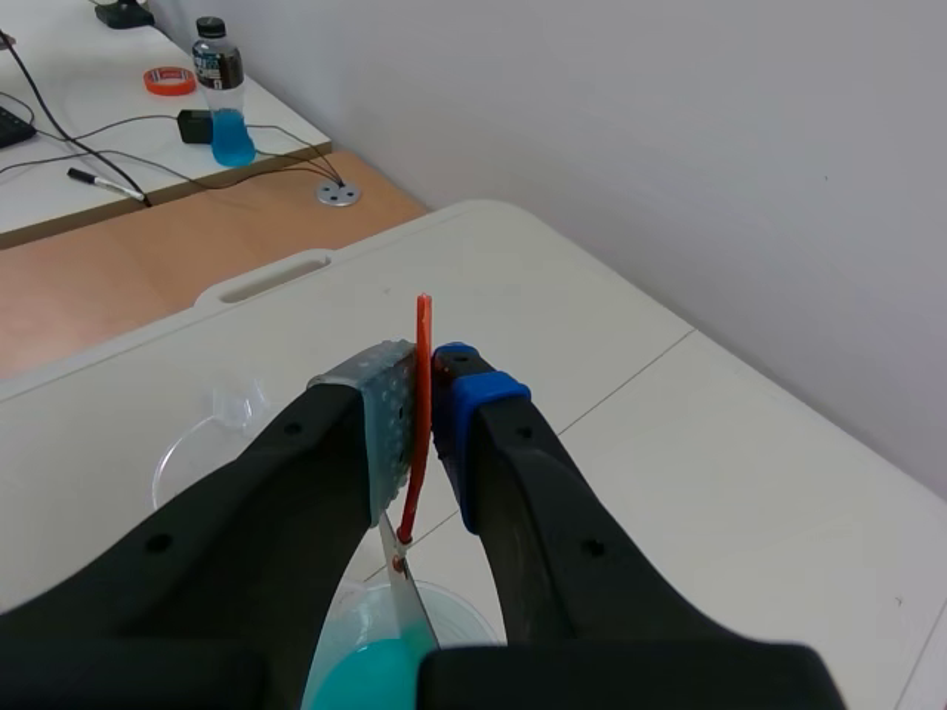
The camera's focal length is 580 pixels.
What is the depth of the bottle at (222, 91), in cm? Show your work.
Physical size ≈ 5.9 cm
Edges: (205, 94), (243, 88)
Size in the image = sqrt((243 - 205)^2 + (94 - 88)^2) = 38 px
Distance from the camera = focal length * physical size / size in the image = 580 * 5.9 / 38 = 90.1 cm
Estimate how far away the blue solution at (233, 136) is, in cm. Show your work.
Physical size ≈ 8.9 cm
Edges: (233, 110), (233, 166)
Size in the image = 166 - 110 = 56 px
Distance from the camera = focal length * physical size / size in the image = 580 * 8.9 / 56 = 92.2 cm
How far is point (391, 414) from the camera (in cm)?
11.2
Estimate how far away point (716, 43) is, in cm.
53.5
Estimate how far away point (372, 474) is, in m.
0.106
